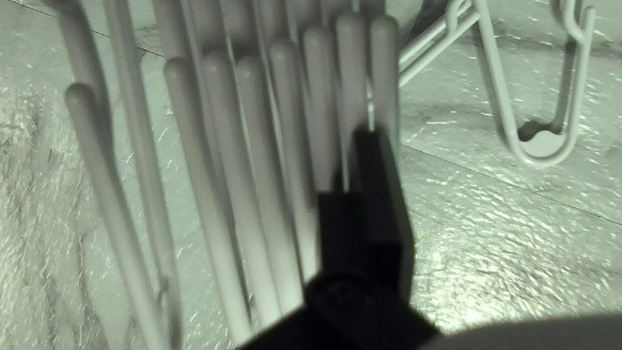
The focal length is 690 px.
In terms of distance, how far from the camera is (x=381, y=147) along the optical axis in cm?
14.0

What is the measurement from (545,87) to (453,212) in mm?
82

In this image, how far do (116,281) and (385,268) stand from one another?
0.959ft

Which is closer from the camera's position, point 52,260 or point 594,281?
point 52,260

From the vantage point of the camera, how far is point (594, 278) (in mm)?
404

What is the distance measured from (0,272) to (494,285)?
0.884 feet

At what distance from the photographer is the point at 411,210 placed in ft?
1.269

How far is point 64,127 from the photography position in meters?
0.362

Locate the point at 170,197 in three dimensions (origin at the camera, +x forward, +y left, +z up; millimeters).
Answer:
(374, 74, -12)

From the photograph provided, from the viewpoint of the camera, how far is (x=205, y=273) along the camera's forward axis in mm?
383

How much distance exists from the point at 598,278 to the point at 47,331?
1.009ft

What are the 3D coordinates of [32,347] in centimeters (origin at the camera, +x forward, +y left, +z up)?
(38.2, 15.2, -9.4)

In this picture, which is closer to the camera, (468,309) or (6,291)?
(6,291)

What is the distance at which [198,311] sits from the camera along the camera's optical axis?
15.23 inches

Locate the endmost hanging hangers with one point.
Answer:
(267,143)

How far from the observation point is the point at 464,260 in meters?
0.395

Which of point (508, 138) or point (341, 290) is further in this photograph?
point (508, 138)

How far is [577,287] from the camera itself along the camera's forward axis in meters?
0.404
